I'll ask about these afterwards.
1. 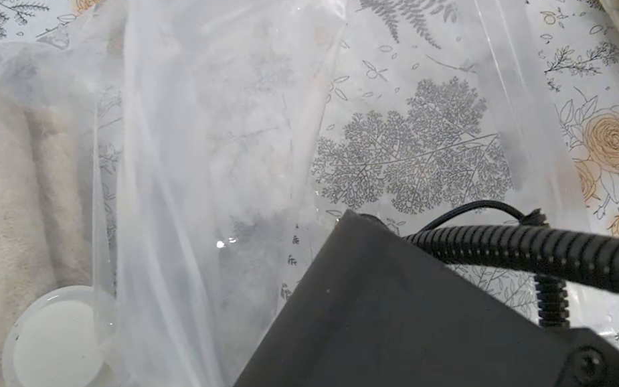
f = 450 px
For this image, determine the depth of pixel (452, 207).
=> about 267 mm
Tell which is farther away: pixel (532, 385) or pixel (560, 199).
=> pixel (560, 199)
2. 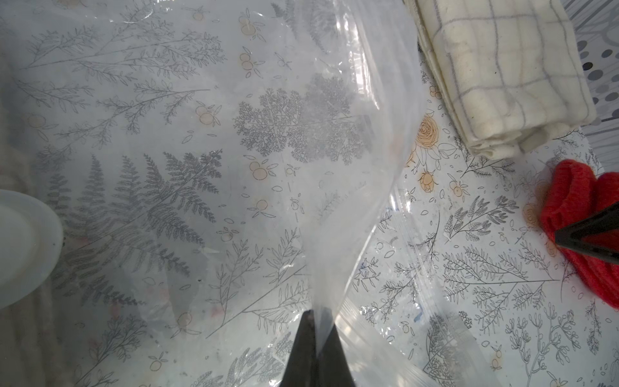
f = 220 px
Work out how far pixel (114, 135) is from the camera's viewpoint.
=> about 157 mm
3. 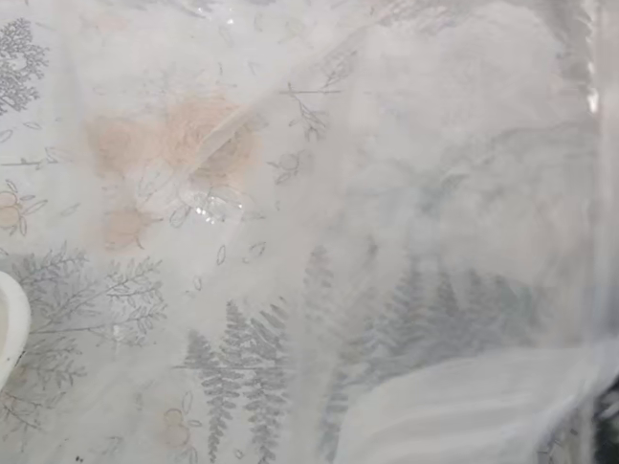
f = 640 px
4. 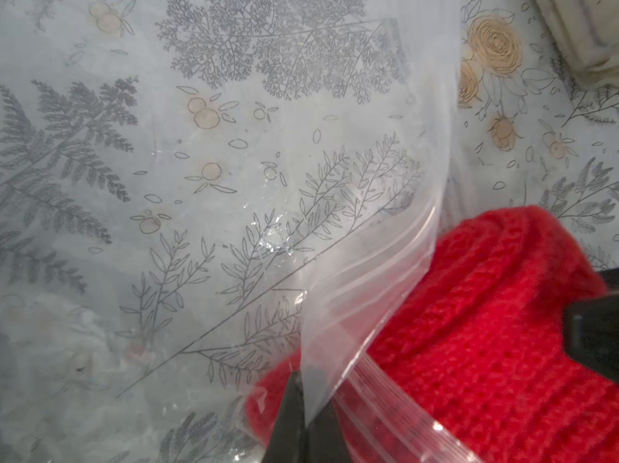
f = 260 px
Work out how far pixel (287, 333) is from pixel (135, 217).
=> about 80 mm
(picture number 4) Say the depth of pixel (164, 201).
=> about 112 mm
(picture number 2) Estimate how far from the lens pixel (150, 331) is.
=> about 140 mm
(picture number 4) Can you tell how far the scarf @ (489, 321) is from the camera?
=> about 105 mm
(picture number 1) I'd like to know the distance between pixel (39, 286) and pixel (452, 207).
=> about 232 mm
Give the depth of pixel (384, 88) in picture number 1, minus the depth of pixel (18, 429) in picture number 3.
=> 73 mm
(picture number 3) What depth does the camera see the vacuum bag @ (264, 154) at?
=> about 292 mm
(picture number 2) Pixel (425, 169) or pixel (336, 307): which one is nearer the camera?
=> pixel (336, 307)
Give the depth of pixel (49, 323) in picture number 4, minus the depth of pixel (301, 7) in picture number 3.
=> -238 mm
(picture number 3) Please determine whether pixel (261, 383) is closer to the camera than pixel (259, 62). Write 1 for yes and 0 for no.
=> 1
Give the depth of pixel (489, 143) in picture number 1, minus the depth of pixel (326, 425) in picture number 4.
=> 211 mm
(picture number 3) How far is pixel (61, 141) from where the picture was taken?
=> about 281 mm
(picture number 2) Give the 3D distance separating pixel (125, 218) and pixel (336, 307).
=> about 165 mm
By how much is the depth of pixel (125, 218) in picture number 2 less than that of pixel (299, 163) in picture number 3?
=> 143 mm
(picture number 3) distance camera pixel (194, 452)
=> about 228 mm
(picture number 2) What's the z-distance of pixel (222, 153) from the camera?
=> about 175 mm
